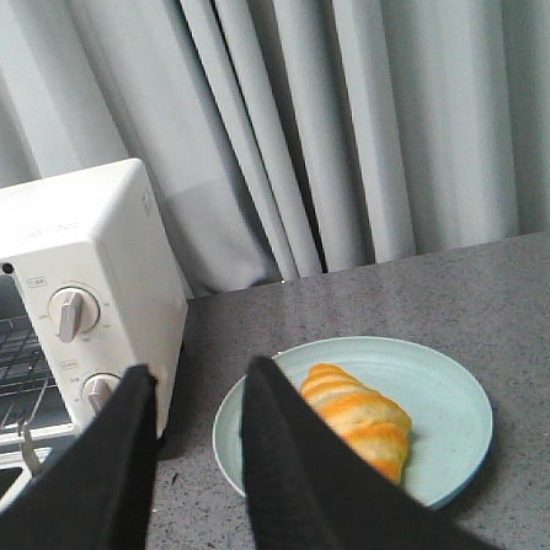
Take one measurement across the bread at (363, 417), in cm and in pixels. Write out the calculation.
Actual size ≈ 10.1 cm
Endpoints: (309, 372), (409, 455)
Size in pixels = √((409 - 309)² + (455 - 372)²) = 130 px
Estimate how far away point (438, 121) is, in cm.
67.4
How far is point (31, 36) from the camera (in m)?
0.65
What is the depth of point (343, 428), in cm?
41.1
